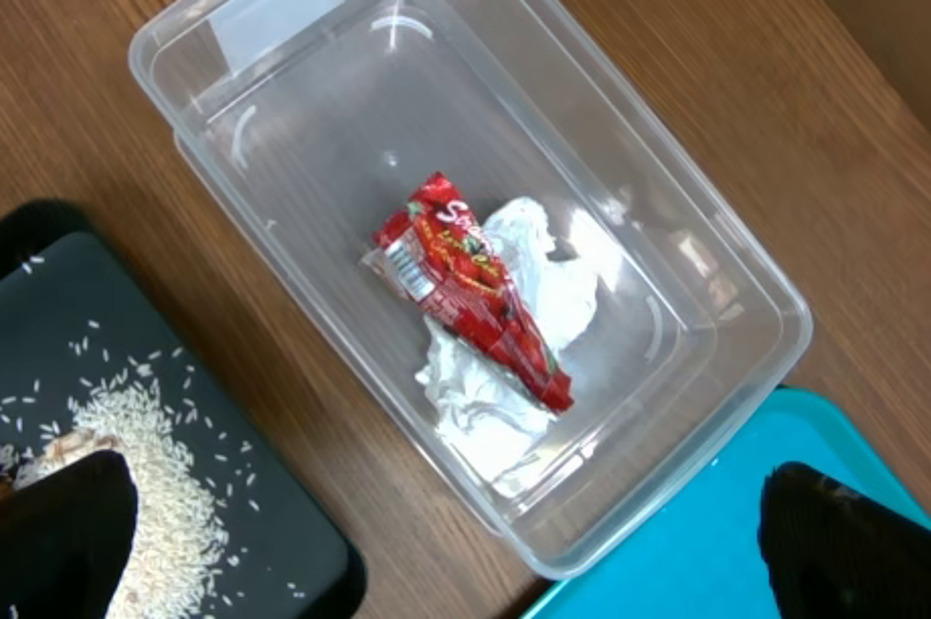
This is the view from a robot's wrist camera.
How far should the end effector advance along its axis to be level with the red wrapper? Use inches. No need to be exact. Number only.
9
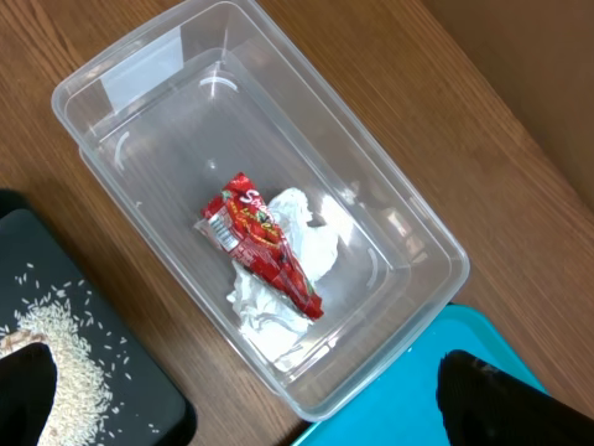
How far should the end effector advance along its axis to be level with the red wrapper? Use inches. No need to be exact. Number only.
9
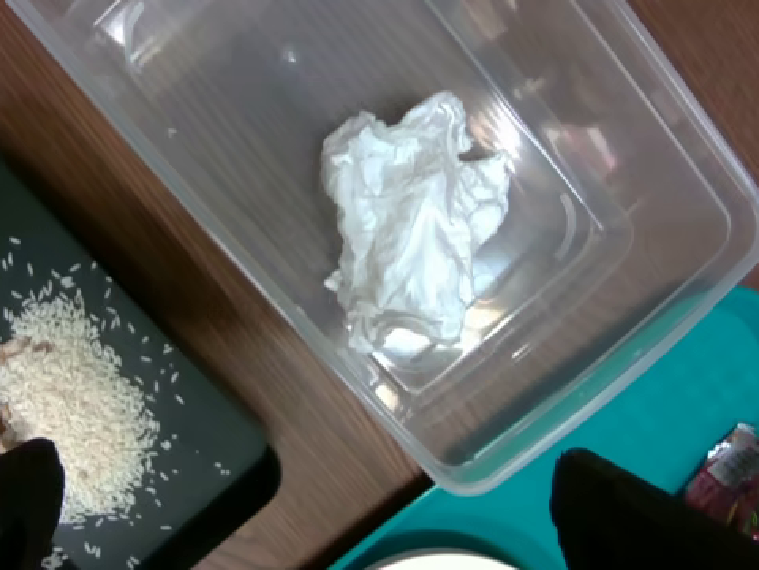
How far should the end effector advance along its axis to be level with the white tissue? Use inches. No need to be exact. Number only.
7
